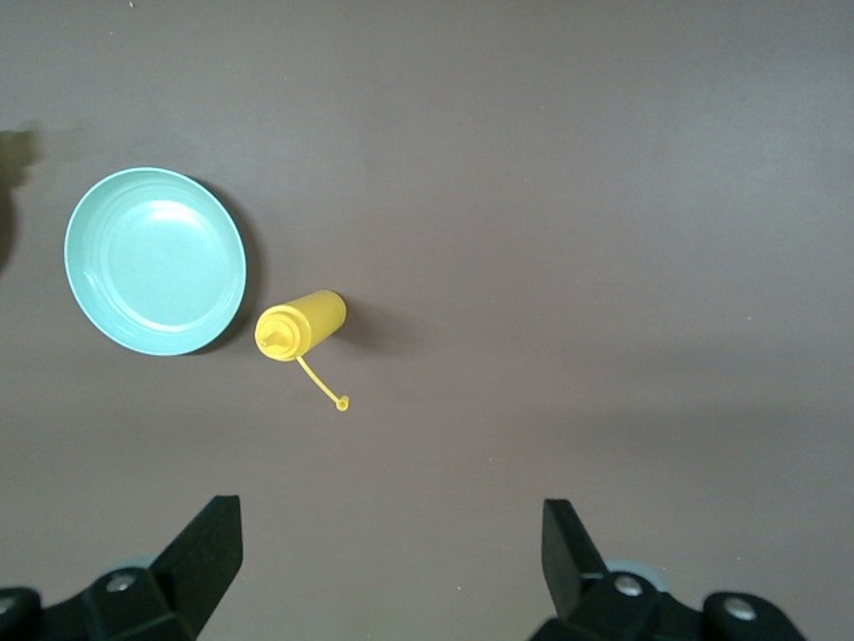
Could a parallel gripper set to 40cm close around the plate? yep
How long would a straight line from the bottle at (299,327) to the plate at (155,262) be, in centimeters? As the crow flies, the bottle to the plate is 25.0cm.
